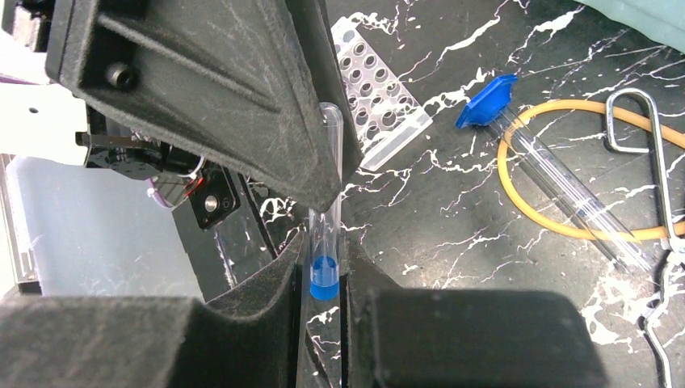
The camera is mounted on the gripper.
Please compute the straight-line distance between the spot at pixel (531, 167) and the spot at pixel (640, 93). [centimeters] 8.6 centimetres
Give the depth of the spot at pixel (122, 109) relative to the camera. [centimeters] 9.7 centimetres or so.
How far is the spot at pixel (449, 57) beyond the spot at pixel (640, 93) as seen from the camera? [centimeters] Around 7.6 centimetres deeper.
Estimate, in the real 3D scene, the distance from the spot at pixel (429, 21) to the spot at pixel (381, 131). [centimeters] I'd say 11.5 centimetres.
